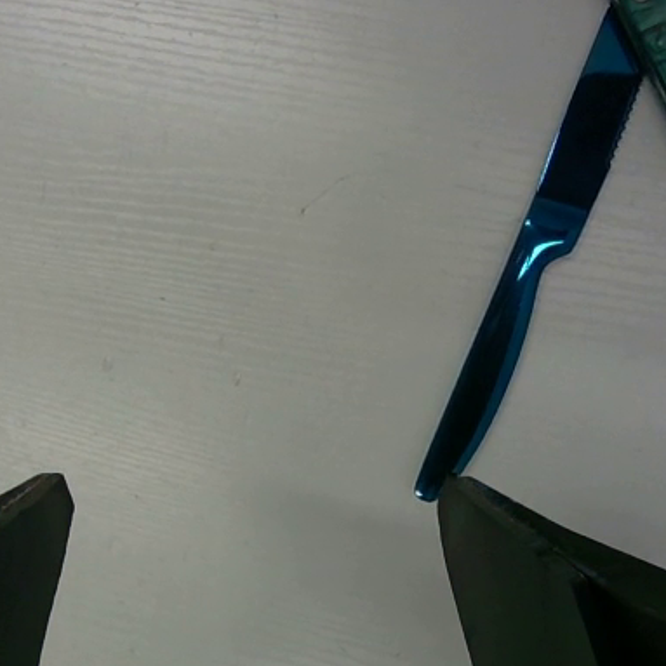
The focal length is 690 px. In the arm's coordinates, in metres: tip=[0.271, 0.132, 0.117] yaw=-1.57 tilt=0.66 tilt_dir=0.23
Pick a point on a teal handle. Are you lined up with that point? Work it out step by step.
Teal handle: pixel (656, 30)
Going straight down, the gripper lands at: (310, 383)
Offset right in the image ≈ 0.107 m
Offset up in the image ≈ 0.114 m
Image right, in the arm's axes = (cos(yaw), sin(yaw)) = (cos(-1.57), sin(-1.57)) = (0.001, -1.000)
Image up, in the arm's axes = (-sin(yaw), cos(yaw)) = (1.000, 0.001)
Move = offset right * image right + offset up * image up = 0.107 * (0.001, -1.000) + 0.114 * (1.000, 0.001) = (0.114, -0.107) m
Goal = tip + move = (0.271, 0.132) + (0.114, -0.107) = (0.385, 0.025) m
Length of the move = sqrt(0.114^2 + (-0.107)^2) = 0.156 m
Lined up (within 0.02 m)? 0.156 >= 0.02, so no
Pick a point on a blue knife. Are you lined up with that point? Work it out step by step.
Blue knife: pixel (597, 113)
Going straight down, the gripper lands at: (310, 383)
Offset right in the image ≈ 0.094 m
Offset up in the image ≈ 0.092 m
Image right, in the arm's axes = (cos(yaw), sin(yaw)) = (cos(-1.57), sin(-1.57)) = (0.001, -1.000)
Image up, in the arm's axes = (-sin(yaw), cos(yaw)) = (1.000, 0.001)
Move = offset right * image right + offset up * image up = 0.094 * (0.001, -1.000) + 0.092 * (1.000, 0.001) = (0.092, -0.094) m
Goal = tip + move = (0.271, 0.132) + (0.092, -0.094) = (0.363, 0.038) m
Length of the move = sqrt(0.092^2 + (-0.094)^2) = 0.132 m
Lined up (within 0.02 m)? 0.132 >= 0.02, so no
